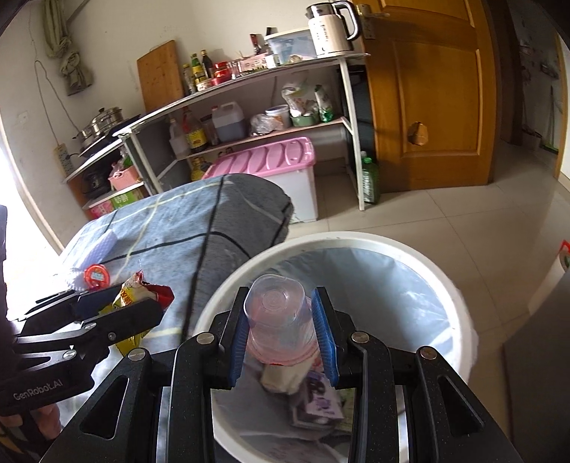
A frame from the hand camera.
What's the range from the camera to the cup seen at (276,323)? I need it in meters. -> Maybe 0.102 meters.
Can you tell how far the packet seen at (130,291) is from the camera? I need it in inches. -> 4.8 inches.
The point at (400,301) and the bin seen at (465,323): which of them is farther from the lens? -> The point at (400,301) is further.
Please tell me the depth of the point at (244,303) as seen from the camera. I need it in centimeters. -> Roughly 10.4 centimeters.
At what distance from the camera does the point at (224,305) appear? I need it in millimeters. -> Approximately 220 millimeters.
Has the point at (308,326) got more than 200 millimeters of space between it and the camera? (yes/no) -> no
